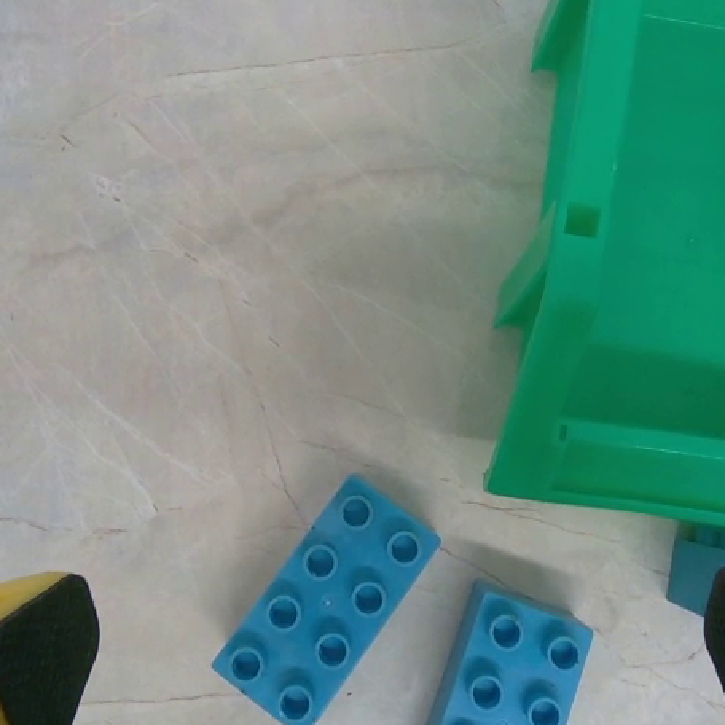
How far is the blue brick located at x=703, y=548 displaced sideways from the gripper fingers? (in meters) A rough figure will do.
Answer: Right 0.08 m
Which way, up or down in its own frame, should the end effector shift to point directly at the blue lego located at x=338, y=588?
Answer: Down
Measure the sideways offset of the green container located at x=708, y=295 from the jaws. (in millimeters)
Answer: Right 100 mm
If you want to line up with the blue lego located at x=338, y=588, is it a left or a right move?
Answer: Left
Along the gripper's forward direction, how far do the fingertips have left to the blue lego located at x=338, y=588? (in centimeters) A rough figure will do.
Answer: About 6 cm
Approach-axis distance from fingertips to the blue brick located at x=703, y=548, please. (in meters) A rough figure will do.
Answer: About 0.06 m
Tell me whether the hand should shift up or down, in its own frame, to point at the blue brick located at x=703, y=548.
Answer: Down
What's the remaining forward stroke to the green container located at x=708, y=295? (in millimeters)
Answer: About 122 mm
